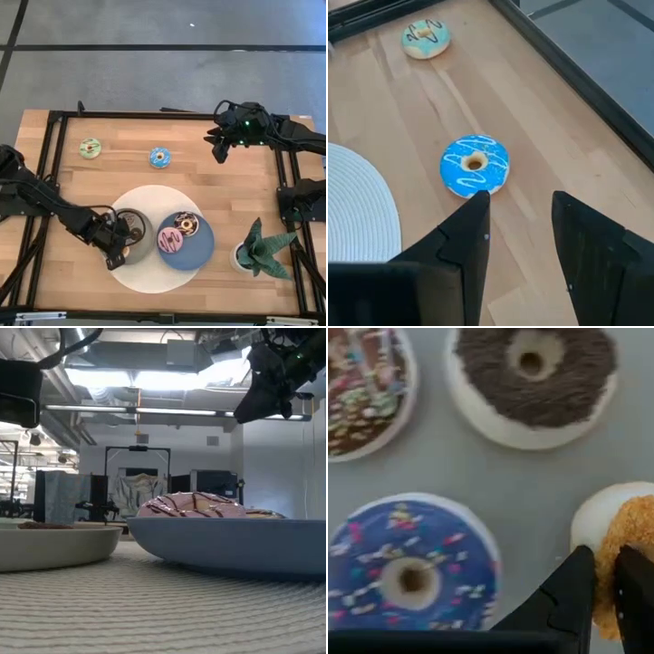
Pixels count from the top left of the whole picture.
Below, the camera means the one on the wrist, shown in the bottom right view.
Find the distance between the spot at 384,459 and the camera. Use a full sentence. The range from the camera to the spot at 384,459 is 11.6 centimetres.
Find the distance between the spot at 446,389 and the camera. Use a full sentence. The range from the camera to the spot at 446,389 is 11.7 centimetres.
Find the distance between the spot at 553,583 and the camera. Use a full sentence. The range from the camera to the spot at 553,583 is 7.4 centimetres.
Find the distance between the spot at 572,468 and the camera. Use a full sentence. The range from the camera to the spot at 572,468 is 12.0 centimetres.
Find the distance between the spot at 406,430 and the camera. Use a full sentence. The range from the camera to the spot at 406,430 is 11.6 centimetres.
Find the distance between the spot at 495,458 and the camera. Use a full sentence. The range from the camera to the spot at 495,458 is 11.9 centimetres.
